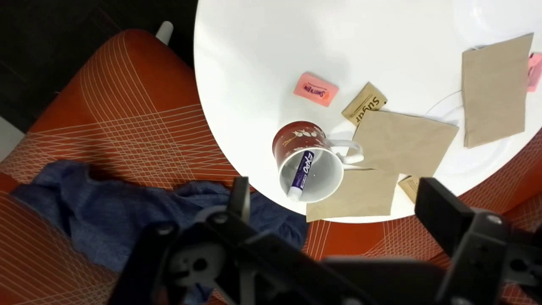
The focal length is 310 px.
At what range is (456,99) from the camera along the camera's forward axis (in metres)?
0.499

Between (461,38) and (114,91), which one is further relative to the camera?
(114,91)

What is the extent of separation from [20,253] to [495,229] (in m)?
0.916

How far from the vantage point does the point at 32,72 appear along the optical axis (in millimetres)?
1109

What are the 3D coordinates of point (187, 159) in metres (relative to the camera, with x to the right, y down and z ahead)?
(-0.226, 0.018, 0.817)

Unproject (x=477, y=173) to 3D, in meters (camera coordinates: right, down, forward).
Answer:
(0.375, 0.038, 0.572)

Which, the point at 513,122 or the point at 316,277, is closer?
the point at 316,277

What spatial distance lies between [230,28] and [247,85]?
8.1 centimetres

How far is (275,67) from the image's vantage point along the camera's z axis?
446 mm

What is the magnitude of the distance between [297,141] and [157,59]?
461mm

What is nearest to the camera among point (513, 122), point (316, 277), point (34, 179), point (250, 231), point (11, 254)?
point (316, 277)

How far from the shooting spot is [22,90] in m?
1.133

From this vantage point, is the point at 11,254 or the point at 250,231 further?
the point at 11,254

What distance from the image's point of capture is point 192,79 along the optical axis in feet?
2.542

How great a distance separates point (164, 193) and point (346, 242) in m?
0.583

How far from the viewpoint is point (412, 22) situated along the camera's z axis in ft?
1.424

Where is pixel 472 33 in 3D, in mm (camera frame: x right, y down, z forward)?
(289, -173, 451)

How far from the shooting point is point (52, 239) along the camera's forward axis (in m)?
0.774

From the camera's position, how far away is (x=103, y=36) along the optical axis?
108.1 centimetres

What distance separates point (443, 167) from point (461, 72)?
0.552 feet

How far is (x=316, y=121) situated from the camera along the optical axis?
0.494m

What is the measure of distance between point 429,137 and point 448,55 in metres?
0.132

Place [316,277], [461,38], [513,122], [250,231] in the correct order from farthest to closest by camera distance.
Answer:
[513,122] > [461,38] > [250,231] > [316,277]
